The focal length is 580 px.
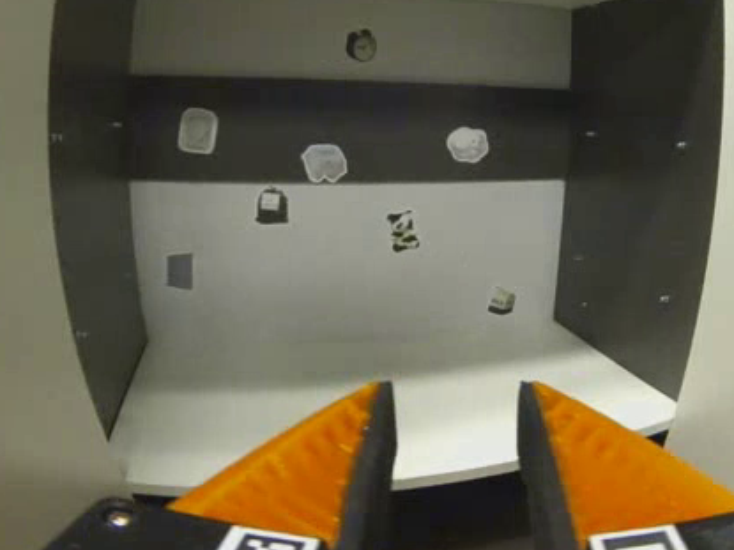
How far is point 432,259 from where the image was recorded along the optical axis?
0.607 meters

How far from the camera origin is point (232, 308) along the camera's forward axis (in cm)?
58.8

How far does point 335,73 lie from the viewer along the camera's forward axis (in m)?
0.516

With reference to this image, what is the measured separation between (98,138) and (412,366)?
1.212 feet

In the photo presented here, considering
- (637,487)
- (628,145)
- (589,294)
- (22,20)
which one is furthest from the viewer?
(589,294)

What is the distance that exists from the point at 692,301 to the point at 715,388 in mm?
83

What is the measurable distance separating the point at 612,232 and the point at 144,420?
0.464 metres

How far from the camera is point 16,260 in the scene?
248 mm

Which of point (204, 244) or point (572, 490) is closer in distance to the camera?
point (572, 490)

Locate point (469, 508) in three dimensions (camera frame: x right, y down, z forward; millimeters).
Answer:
(98, 299, 574)

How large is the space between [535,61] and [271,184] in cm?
31.6

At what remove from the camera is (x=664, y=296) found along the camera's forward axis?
434mm

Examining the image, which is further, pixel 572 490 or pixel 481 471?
pixel 481 471

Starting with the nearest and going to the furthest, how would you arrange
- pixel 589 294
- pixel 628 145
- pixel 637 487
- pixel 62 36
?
pixel 637 487
pixel 62 36
pixel 628 145
pixel 589 294

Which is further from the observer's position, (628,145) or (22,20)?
(628,145)

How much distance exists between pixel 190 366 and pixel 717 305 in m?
0.465

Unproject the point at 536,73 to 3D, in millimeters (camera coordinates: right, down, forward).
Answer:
(180, -241, 547)

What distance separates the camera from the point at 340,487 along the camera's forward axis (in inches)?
4.22

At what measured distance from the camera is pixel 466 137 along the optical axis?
0.562 m

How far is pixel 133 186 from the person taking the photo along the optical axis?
0.520 metres

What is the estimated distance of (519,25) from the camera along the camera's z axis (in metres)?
0.524

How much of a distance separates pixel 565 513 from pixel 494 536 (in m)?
0.520

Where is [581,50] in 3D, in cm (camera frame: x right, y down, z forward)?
(22.4, -26.3, 51.8)
